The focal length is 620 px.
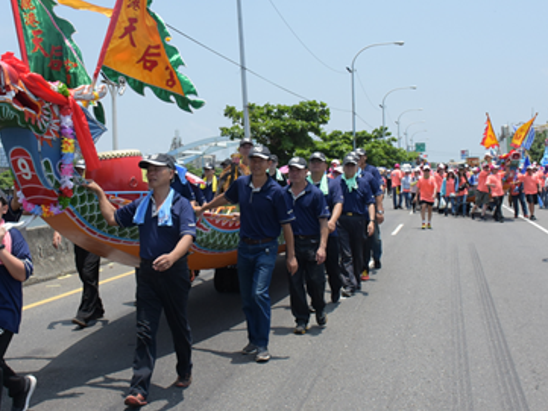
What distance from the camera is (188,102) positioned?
6.74 meters

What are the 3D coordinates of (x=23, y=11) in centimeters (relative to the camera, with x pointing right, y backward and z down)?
(-231, -563, -180)

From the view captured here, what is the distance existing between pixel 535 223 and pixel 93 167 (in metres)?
16.5

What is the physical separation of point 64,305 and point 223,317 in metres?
2.25

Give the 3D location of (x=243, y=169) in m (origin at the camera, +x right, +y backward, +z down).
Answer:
(-0.42, -8.50, -0.50)

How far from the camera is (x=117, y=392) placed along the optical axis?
15.8 ft

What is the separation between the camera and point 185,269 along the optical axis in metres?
4.79

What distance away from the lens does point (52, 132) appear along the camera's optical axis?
5.28 meters

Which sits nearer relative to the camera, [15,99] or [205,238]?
[15,99]

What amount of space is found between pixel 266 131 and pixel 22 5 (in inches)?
1013

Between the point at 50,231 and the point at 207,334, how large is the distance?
514cm

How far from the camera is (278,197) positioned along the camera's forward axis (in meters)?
5.78

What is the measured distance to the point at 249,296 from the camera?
5722 mm

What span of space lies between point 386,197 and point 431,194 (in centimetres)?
2486

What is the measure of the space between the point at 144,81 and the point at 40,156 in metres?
1.63

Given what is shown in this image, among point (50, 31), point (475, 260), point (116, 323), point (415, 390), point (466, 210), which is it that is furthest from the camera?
point (466, 210)

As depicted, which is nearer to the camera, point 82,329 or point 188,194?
point 188,194

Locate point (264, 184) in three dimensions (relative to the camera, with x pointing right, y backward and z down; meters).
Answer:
(-0.09, -5.83, -0.20)

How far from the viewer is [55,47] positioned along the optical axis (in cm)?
583

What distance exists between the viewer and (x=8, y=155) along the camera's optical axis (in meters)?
5.08

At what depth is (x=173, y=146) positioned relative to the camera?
176ft

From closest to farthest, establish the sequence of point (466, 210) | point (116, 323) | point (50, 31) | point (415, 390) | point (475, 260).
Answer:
point (415, 390) → point (50, 31) → point (116, 323) → point (475, 260) → point (466, 210)

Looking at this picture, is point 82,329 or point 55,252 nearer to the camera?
point 82,329
